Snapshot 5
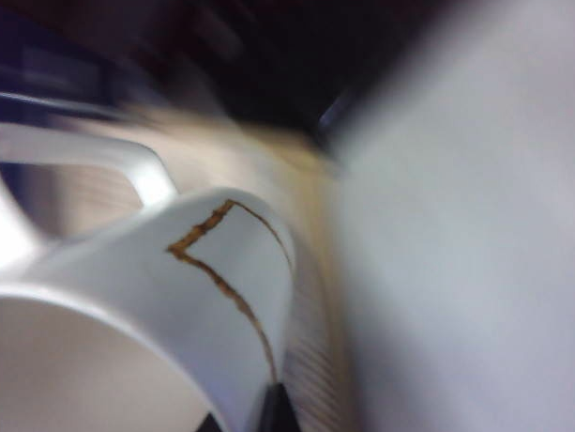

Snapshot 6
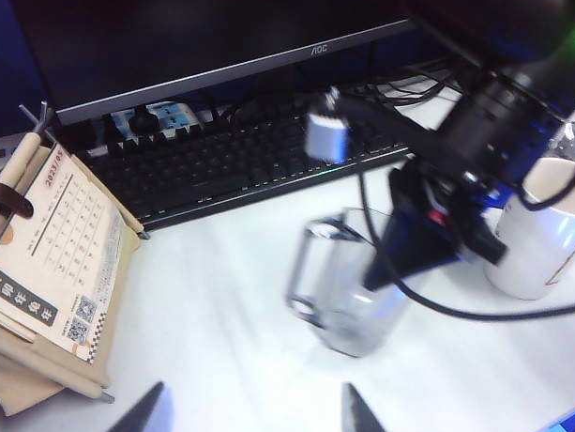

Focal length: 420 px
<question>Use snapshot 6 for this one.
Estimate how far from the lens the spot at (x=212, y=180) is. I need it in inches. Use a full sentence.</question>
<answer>The z-distance from the camera to the spot at (x=212, y=180) is 20.0 inches.</answer>
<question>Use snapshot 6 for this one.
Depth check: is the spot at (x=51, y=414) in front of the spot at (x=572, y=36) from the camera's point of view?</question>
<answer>No</answer>
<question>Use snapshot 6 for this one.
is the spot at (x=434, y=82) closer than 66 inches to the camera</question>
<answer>Yes</answer>
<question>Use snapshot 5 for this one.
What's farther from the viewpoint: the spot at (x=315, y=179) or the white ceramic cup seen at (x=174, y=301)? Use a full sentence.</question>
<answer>Comparing the white ceramic cup seen at (x=174, y=301) and the spot at (x=315, y=179), the more distant object is the spot at (x=315, y=179).</answer>
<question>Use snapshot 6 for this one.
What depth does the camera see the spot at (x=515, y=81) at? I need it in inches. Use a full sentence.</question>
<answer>Seen from the camera, the spot at (x=515, y=81) lies at a depth of 8.7 inches.</answer>
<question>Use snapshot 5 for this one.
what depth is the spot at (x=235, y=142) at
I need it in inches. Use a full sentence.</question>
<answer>The distance from the camera to the spot at (x=235, y=142) is 9.5 inches.</answer>
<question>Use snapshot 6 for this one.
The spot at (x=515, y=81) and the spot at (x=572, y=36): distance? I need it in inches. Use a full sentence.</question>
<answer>Between the spot at (x=515, y=81) and the spot at (x=572, y=36), the distance is 1.2 inches.</answer>
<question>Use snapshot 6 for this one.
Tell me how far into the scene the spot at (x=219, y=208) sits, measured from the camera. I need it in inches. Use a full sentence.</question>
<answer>The spot at (x=219, y=208) has a depth from the camera of 20.2 inches.</answer>
